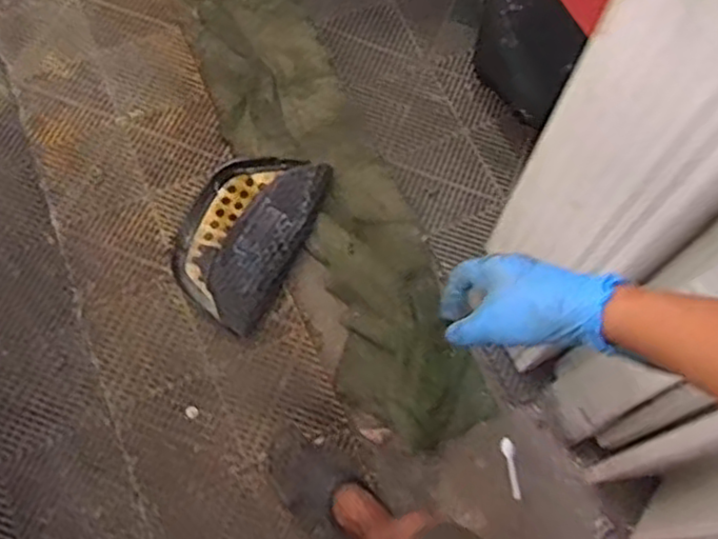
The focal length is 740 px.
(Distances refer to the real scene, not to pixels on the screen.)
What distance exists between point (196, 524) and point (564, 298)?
0.998 m

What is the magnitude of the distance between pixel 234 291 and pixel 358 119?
1.628ft

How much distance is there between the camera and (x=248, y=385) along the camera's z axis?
1.420 metres

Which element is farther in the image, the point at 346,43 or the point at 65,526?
the point at 346,43

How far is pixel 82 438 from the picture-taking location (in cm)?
137.7

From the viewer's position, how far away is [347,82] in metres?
1.717

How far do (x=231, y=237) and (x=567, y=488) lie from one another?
819mm

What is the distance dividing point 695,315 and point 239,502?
3.370 feet

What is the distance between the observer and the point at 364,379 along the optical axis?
4.636ft

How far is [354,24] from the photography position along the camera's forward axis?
178.6 centimetres

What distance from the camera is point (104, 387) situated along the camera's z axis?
1.420 m

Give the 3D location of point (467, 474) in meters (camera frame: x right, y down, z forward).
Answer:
(0.204, 0.383, 1.385)

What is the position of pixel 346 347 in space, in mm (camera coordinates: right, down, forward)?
(-24, 153, 1442)

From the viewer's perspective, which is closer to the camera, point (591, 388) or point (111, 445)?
point (591, 388)

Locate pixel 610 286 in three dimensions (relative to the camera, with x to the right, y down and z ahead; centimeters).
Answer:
(18.3, 1.3, 53.8)

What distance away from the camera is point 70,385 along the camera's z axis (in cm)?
142.1

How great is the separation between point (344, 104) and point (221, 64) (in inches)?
11.99

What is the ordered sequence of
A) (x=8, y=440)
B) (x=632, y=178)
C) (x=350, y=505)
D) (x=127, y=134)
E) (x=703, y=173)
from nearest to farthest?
(x=703, y=173) → (x=632, y=178) → (x=350, y=505) → (x=8, y=440) → (x=127, y=134)

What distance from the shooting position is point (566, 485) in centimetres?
137.1

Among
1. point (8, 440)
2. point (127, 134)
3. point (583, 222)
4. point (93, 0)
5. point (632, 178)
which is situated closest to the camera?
point (632, 178)

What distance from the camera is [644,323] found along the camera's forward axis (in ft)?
1.679

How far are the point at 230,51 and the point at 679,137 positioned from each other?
123.7 cm

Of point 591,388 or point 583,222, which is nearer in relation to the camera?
point 583,222
